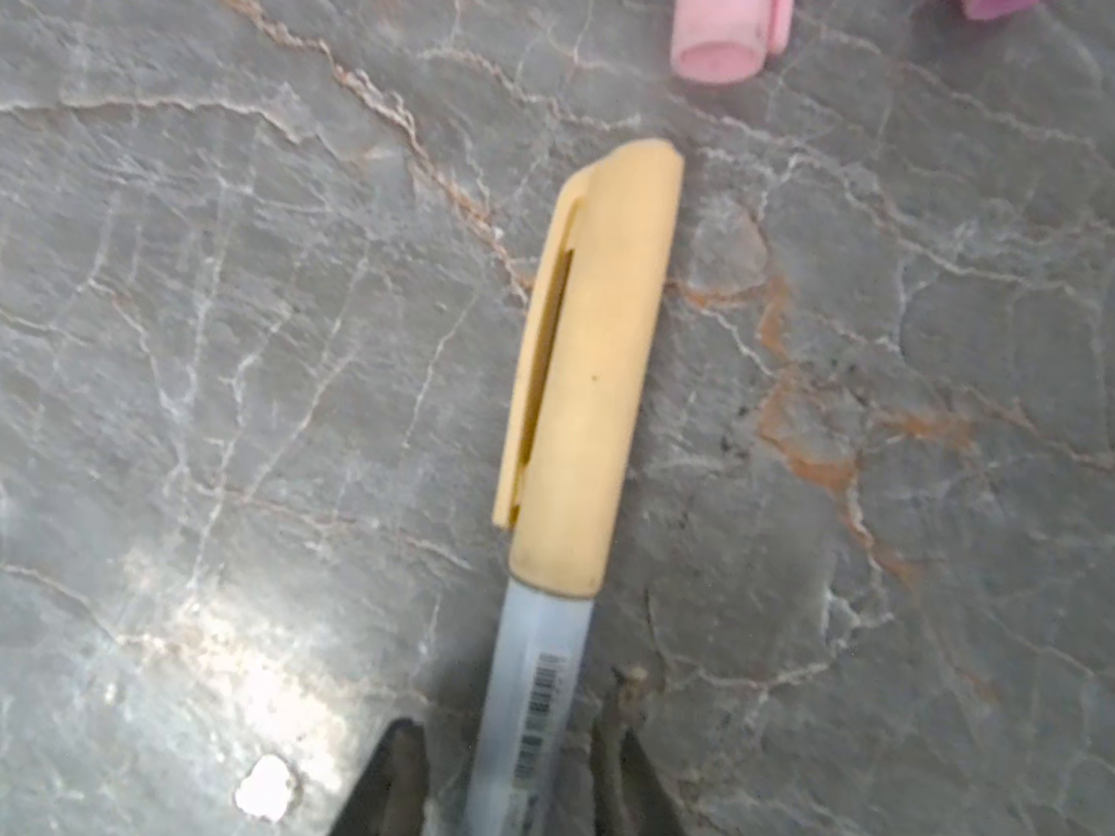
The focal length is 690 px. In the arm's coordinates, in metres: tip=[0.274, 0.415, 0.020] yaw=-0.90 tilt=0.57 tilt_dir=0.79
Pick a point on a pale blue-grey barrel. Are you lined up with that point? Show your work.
Pale blue-grey barrel: at (542, 678)
Spot straight below the gripper: (498, 760)
Error right in the picture: about 0.007 m
Error up in the picture: about 0.011 m
Picture right, in the arm's axes = (cos(yaw), sin(yaw)) = (cos(-0.90), sin(-0.90)) = (0.622, -0.783)
Picture up, in the arm's axes = (-sin(yaw), cos(yaw)) = (0.783, 0.622)
Move = error right * picture right + error up * picture up = 0.007 * (0.622, -0.783) + 0.011 * (0.783, 0.622) = (0.013, 0.001) m
Target = tip + move = (0.274, 0.415) + (0.013, 0.001) = (0.287, 0.416) m
Length of the move = sqrt(0.013^2 + 0.001^2) = 0.013 m
Lined up (within 0.02 m)? 0.013 < 0.02, so yes
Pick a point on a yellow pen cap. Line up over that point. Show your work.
Yellow pen cap: at (592, 353)
Spot straight below the gripper: (498, 760)
Error right in the picture: about 0.013 m
Error up in the picture: about 0.053 m
Picture right, in the arm's axes = (cos(yaw), sin(yaw)) = (cos(-0.90), sin(-0.90)) = (0.622, -0.783)
Picture up, in the arm's axes = (-sin(yaw), cos(yaw)) = (0.783, 0.622)
Move = error right * picture right + error up * picture up = 0.013 * (0.622, -0.783) + 0.053 * (0.783, 0.622) = (0.050, 0.023) m
Target = tip + move = (0.274, 0.415) + (0.050, 0.023) = (0.324, 0.438) m
Length of the move = sqrt(0.050^2 + 0.023^2) = 0.055 m
Already lined up (within 0.02 m)? 0.055 >= 0.02, so no
